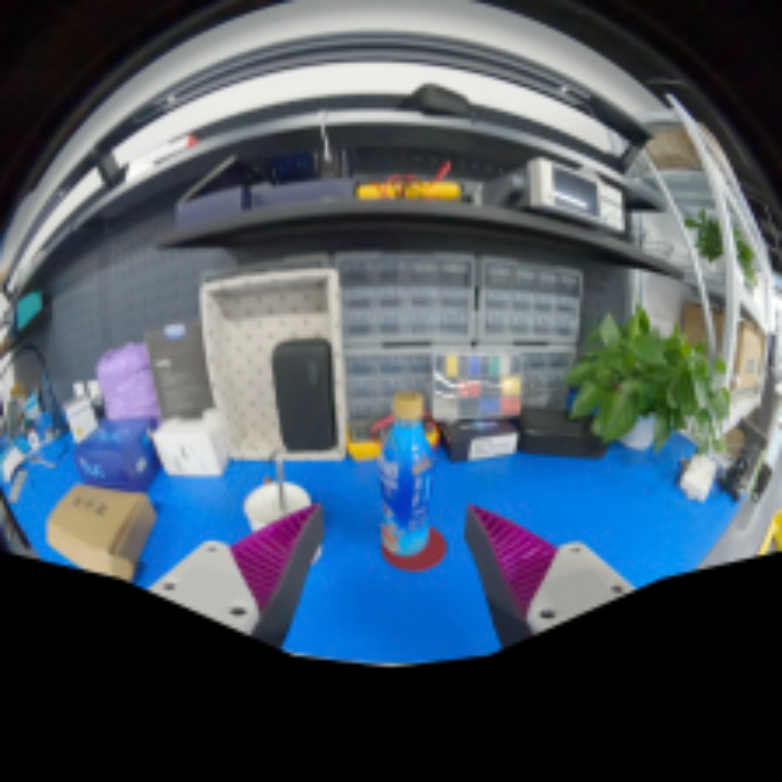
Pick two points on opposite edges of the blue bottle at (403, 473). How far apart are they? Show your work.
Actual size ≈ 5.2 cm
Edge pixels: (382, 473), (431, 473)
Apparent size = 431 - 382 = 49 px
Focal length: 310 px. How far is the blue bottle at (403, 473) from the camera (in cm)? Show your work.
Depth = focal length × actual size / apparent size = 310 × 5.2 / 49 = 32.9 cm
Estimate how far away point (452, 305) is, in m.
0.59
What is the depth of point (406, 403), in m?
0.30
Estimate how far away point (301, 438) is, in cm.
56.1
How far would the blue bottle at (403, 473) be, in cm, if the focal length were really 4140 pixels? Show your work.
Depth = focal length × actual size / apparent size = 4140 × 5.2 / 49 = 439.3 cm
